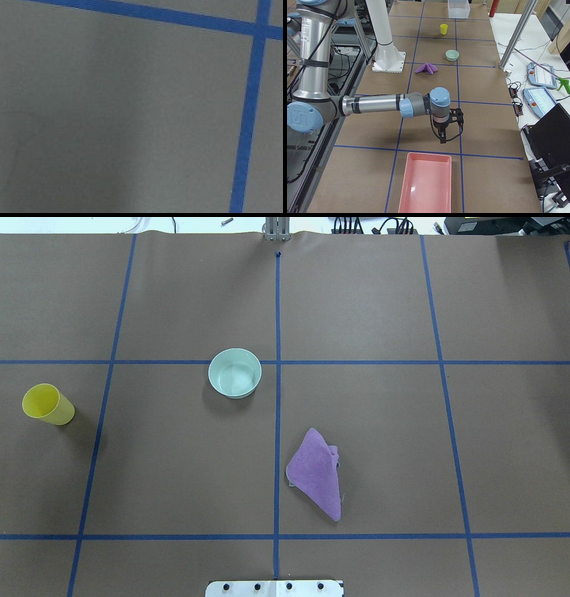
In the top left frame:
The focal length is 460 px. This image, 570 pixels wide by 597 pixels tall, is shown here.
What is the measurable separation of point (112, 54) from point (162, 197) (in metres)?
0.116

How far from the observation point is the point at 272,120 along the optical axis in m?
0.354

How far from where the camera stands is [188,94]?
0.358 meters

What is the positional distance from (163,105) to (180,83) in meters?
0.022

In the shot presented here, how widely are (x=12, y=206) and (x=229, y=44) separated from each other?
207 millimetres

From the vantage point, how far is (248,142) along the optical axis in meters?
0.356

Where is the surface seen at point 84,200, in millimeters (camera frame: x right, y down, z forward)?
(-43, 71, 364)

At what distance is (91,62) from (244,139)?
133 mm

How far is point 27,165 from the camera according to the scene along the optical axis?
14.40 inches

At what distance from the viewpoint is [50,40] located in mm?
363

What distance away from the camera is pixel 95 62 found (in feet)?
1.185

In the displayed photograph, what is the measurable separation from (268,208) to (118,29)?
7.11 inches

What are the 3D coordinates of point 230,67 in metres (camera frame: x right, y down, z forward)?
(0.070, -0.030, 0.355)

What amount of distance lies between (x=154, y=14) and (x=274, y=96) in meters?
0.114

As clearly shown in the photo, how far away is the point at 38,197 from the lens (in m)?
0.366

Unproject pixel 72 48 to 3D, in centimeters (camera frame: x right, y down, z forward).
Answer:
(-5.3, -4.5, 36.2)

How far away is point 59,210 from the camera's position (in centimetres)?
36.5

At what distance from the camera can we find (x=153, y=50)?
35.8 cm
